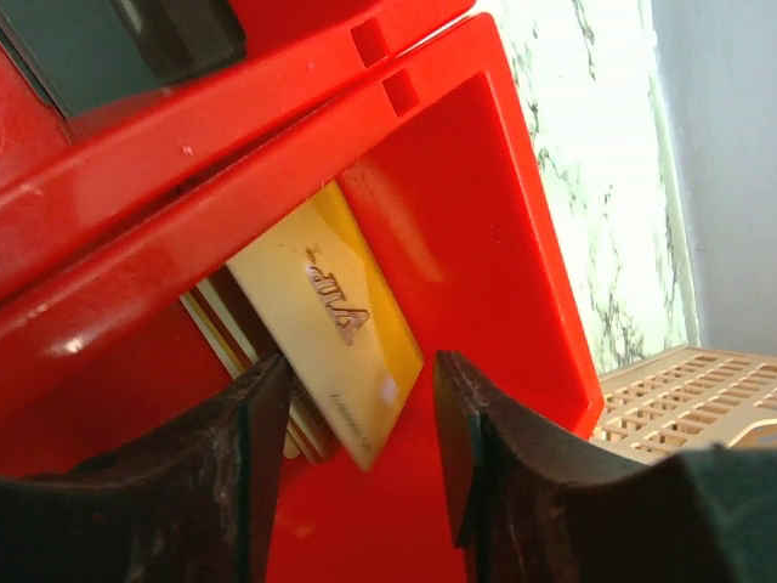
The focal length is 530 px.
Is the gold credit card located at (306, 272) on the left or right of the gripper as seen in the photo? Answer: left
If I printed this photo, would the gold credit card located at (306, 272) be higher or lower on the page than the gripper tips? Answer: higher
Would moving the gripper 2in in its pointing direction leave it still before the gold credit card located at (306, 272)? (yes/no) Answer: no
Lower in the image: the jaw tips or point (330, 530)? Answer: point (330, 530)
